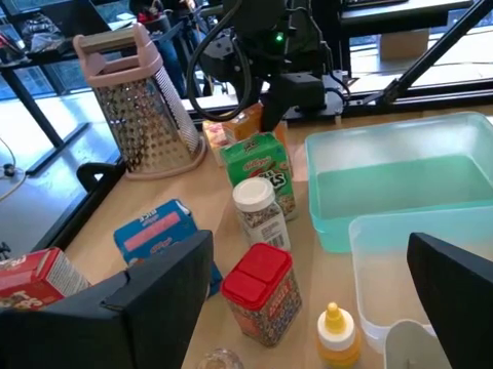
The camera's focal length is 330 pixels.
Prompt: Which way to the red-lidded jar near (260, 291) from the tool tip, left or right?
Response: left

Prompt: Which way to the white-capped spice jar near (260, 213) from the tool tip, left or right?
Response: left

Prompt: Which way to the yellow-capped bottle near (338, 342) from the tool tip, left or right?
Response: right

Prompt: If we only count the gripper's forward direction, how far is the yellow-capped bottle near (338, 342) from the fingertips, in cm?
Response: 8.9 centimeters

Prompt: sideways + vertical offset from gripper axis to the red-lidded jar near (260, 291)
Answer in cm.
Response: 2.7 centimeters left, 13.3 centimeters down

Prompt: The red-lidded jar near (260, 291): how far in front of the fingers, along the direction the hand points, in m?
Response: 0.151 meters

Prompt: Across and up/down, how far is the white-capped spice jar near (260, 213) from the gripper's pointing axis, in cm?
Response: 3.1 centimeters left, 9.5 centimeters down

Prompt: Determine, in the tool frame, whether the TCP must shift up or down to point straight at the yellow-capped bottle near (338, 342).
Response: down

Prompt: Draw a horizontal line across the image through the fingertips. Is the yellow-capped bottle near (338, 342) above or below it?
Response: below

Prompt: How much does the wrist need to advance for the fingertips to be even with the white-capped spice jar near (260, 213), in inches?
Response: 9.3 inches

